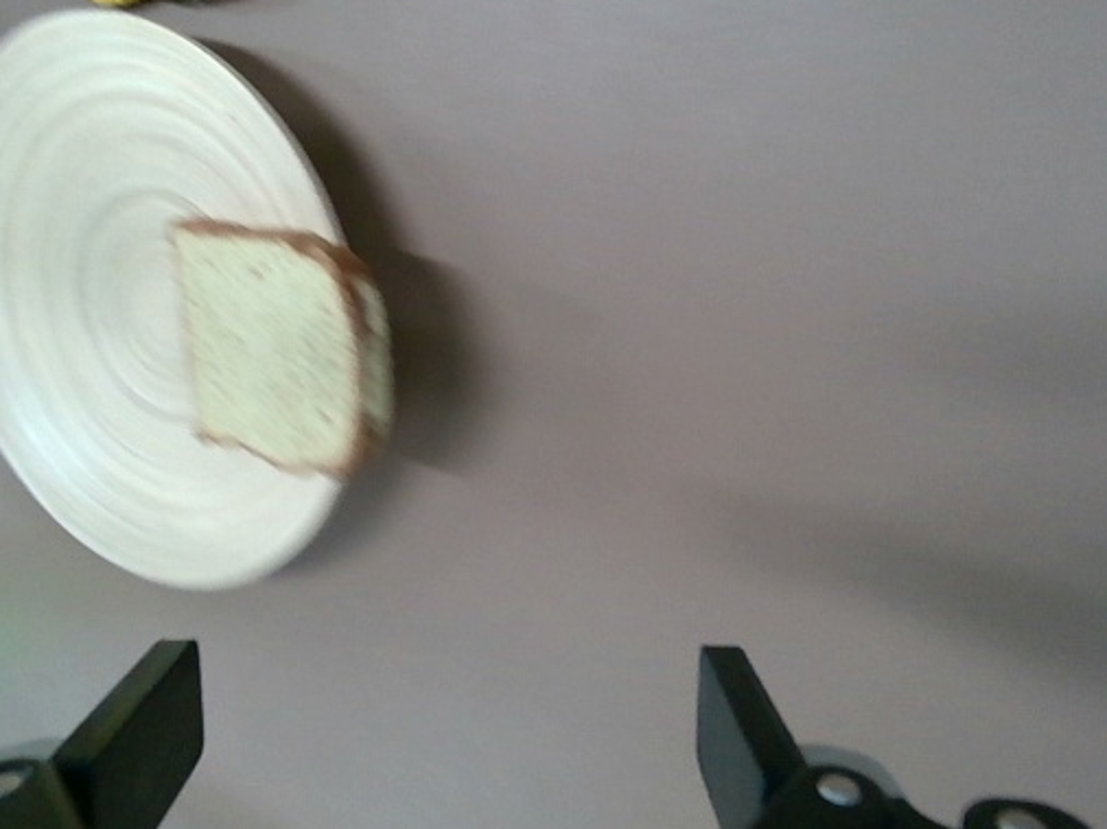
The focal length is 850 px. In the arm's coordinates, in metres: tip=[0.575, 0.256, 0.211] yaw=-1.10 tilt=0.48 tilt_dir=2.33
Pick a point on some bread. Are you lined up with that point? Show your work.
Bread: pixel (285, 313)
Spot straight below the gripper: (703, 393)
Error right in the picture ≈ -0.172 m
Error up in the picture ≈ 0.027 m
Picture right, in the arm's axes = (cos(yaw), sin(yaw)) = (cos(-1.10), sin(-1.10)) = (0.454, -0.891)
Picture up, in the arm's axes = (-sin(yaw), cos(yaw)) = (0.891, 0.454)
Move = error right × picture right + error up × picture up = -0.172 × (0.454, -0.891) + 0.027 × (0.891, 0.454) = (-0.054, 0.166) m
New position = tip + move = (0.575, 0.256) + (-0.054, 0.166) = (0.521, 0.422) m
Length of the move = √((-0.054)² + 0.166²) = 0.175 m
Lined up (within 0.02 m)? 0.175 ≥ 0.02, so no
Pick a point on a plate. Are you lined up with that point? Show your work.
Plate: pixel (97, 132)
Spot straight below the gripper: (703, 393)
Error right in the picture ≈ -0.303 m
Error up in the picture ≈ 0.105 m
Picture right, in the arm's axes = (cos(yaw), sin(yaw)) = (cos(-1.10), sin(-1.10)) = (0.454, -0.891)
Picture up, in the arm's axes = (-sin(yaw), cos(yaw)) = (0.891, 0.454)
Move = error right × picture right + error up × picture up = -0.303 × (0.454, -0.891) + 0.105 × (0.891, 0.454) = (-0.044, 0.318) m
New position = tip + move = (0.575, 0.256) + (-0.044, 0.318) = (0.531, 0.574) m
Length of the move = √((-0.044)² + 0.318²) = 0.321 m
Lined up (within 0.02 m)? 0.321 ≥ 0.02, so no
